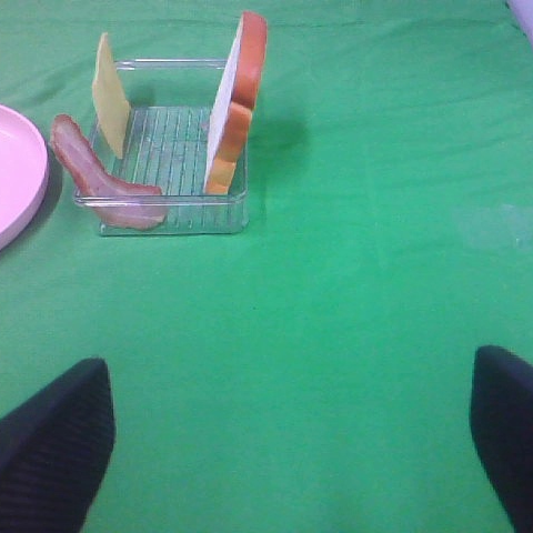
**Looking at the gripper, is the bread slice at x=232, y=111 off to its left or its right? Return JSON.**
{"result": "left"}

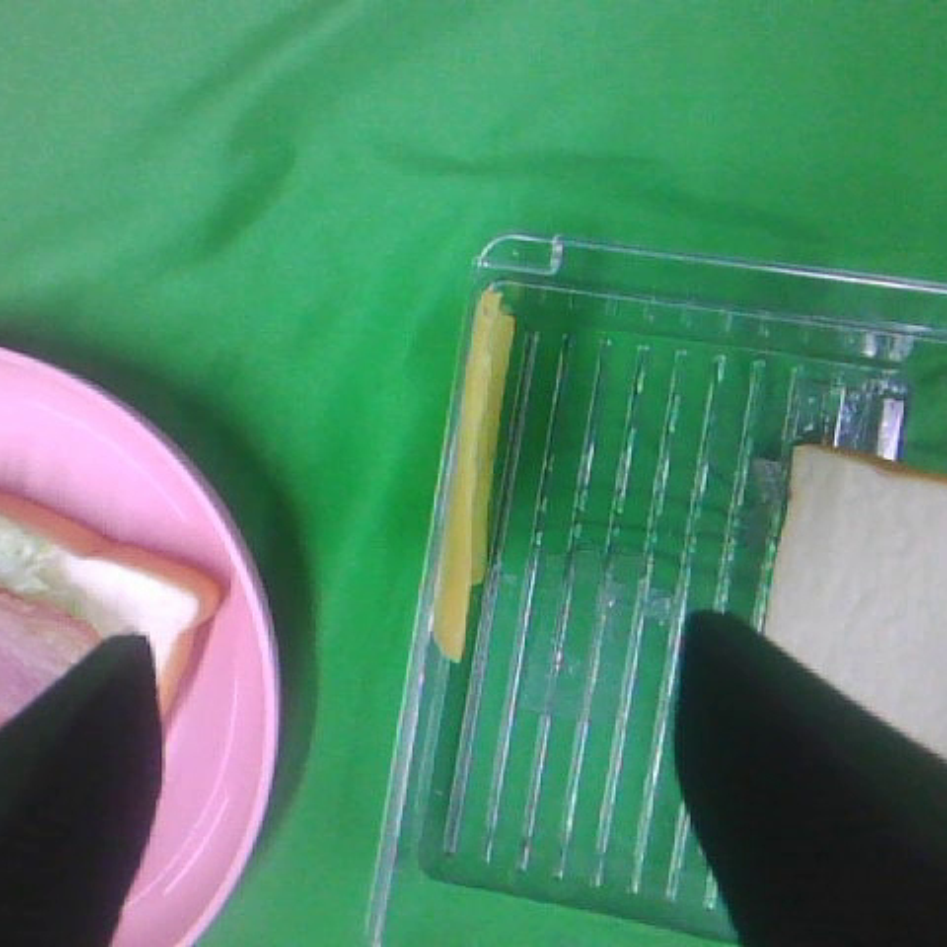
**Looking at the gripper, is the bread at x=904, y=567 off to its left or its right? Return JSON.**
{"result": "right"}

